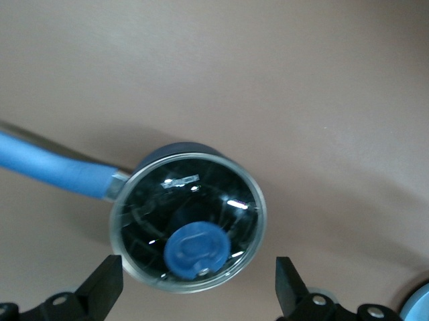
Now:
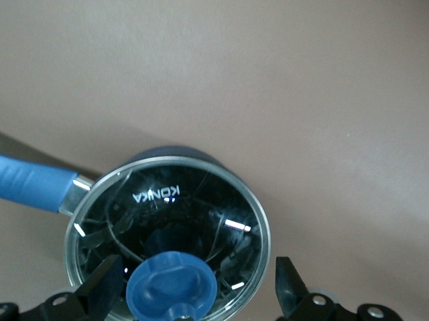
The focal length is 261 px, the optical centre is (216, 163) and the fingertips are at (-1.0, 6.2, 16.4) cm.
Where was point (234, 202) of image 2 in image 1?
[237, 186]
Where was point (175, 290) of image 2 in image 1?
[199, 250]
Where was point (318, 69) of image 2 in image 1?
[300, 74]
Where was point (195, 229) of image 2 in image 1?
[208, 207]
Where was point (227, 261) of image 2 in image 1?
[230, 232]
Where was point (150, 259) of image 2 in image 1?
[181, 228]
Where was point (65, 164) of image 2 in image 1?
[94, 159]
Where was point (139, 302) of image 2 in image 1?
[174, 259]
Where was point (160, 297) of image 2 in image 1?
[188, 255]
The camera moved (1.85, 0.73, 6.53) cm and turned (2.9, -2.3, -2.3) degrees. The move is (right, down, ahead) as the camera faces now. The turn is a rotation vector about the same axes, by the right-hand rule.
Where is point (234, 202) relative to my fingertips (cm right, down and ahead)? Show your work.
In image 1: (237, 186)
Lens distortion: small, but the parallax is too slight for a reliable depth
Depth by eye ≈ 23.7 cm
Right of the camera = (x − centre x) × depth ÷ focal length = (234 − 216) × 23.7 ÷ 261 = 1.6 cm
Down from the camera = (y − centre y) × depth ÷ focal length = (202 − 163) × 23.7 ÷ 261 = 3.5 cm
From the fingertips = (right, down, depth) − fingertips = (1.6, 3.5, 23.7) − (-1.0, 6.2, 16.4) = (2.6, -2.7, 7.3) cm
Between the fingers? no
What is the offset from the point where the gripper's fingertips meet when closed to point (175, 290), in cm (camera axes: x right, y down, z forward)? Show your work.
In image 1: (199, 250)
Lens distortion: small
Without the rotation = (199, 250) rotated by (-2.9, 2.3, 2.3) degrees = (205, 264)
Disparity in x = 205 − 175 = 30 px
Pixels from centre = 205 − 216 = -11 px
Depth = (focal length × move right − pixels from centre × move ahead) ÷ disparity = (261 × 1.85 − (-11) × 6.53) ÷ 30 = (482.85 − (-71.83)) ÷ 30 = 554.68 ÷ 30 = 18.5 cm
Right of the camera = (x − centre x) × depth ÷ focal length = (175 − 216) × 18.5 ÷ 261 = -2.9 cm
Down from the camera = (y − centre y) × depth ÷ focal length = (290 − 163) × 18.5 ÷ 261 = 9.0 cm
From the fingertips = (right, down, depth) − fingertips = (-2.9, 9.0, 18.5) − (-1.0, 6.2, 16.4) = (-1.9, 2.8, 2.1) cm
Between the fingers? no
